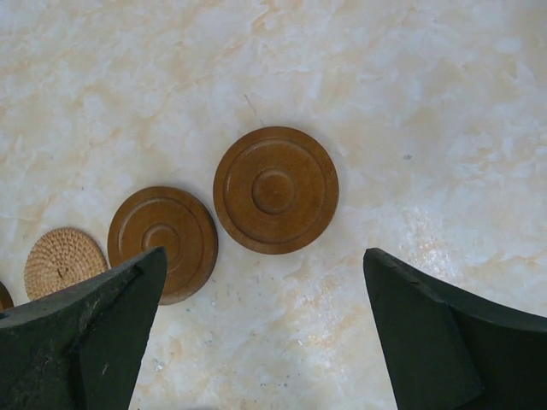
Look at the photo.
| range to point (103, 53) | 0.34 m |
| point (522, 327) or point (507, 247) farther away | point (507, 247) |
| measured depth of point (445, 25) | 0.27 m |
